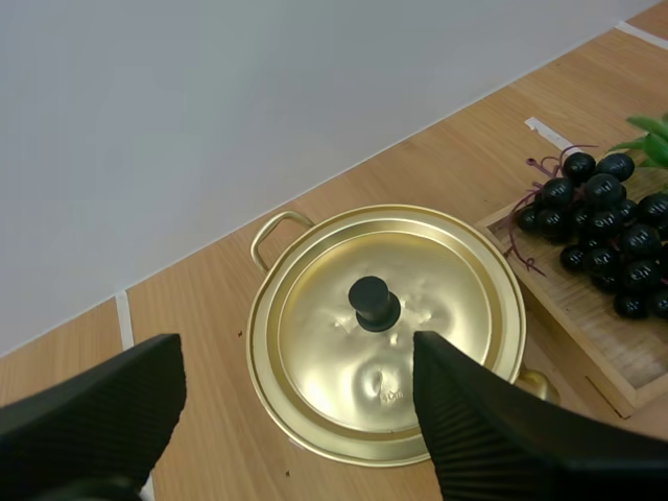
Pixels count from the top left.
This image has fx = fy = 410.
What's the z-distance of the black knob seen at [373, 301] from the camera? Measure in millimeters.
about 228 mm
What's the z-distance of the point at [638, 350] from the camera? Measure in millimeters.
about 260 mm
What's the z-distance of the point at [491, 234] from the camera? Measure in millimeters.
about 317 mm
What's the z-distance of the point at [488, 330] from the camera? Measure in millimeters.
about 232 mm
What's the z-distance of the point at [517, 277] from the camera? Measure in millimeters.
about 295 mm
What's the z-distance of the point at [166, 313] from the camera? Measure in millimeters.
about 390 mm
